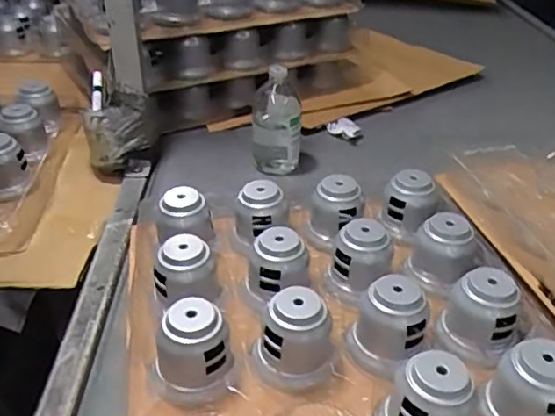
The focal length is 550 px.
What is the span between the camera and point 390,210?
768 mm

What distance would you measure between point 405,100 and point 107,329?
80.2 cm

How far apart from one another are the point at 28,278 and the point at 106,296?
4.70 inches

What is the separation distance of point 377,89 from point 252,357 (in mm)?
774

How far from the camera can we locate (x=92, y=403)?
21.75 inches

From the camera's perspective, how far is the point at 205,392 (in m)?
0.549

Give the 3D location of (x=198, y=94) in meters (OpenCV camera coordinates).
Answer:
(-0.149, -0.215, 1.037)

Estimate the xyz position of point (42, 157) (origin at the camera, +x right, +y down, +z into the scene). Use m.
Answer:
(-0.387, -0.083, 0.899)

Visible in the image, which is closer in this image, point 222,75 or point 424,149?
point 222,75

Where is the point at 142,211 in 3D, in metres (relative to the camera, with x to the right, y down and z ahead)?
(-0.193, 0.004, 0.782)

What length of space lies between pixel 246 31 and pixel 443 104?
0.458 m

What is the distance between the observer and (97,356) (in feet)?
1.962

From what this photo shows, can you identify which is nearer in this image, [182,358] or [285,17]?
[182,358]

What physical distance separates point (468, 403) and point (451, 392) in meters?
0.016

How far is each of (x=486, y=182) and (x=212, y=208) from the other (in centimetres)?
39.8

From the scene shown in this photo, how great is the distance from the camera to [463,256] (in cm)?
67.4

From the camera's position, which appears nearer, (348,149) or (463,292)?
(463,292)

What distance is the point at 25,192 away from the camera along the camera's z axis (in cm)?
85.4

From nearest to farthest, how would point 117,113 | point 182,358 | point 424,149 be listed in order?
point 182,358 < point 117,113 < point 424,149

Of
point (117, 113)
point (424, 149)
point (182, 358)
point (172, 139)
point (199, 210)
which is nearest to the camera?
point (182, 358)

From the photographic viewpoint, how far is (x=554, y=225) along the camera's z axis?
0.718 m

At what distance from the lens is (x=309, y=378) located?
0.569m

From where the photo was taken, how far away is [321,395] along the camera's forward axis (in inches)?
22.17
